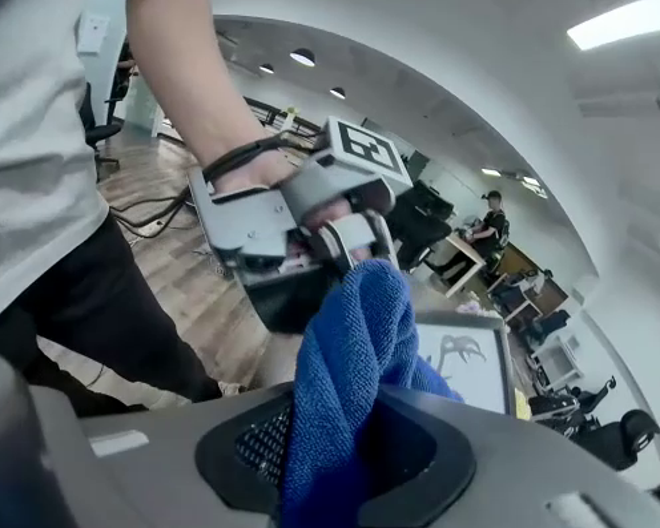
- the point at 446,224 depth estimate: 1.260 metres
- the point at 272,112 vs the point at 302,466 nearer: The point at 302,466
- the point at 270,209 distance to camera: 0.125 metres
